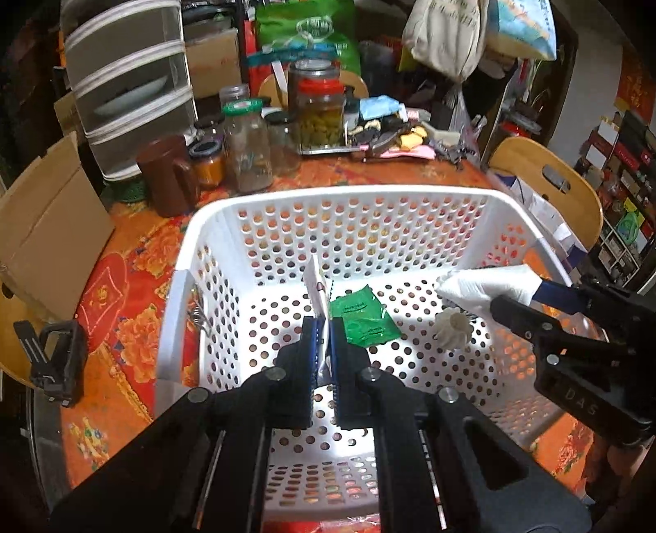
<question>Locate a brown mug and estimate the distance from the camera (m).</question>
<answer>[168, 176], 0.306 m</answer>
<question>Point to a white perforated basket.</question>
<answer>[361, 197]</answer>
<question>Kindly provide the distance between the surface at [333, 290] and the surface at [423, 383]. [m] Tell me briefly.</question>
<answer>0.134 m or so.</answer>
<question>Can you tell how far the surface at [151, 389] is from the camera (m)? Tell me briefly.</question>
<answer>Maybe 0.194 m.</answer>
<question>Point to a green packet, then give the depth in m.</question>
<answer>[363, 320], 0.234 m</answer>
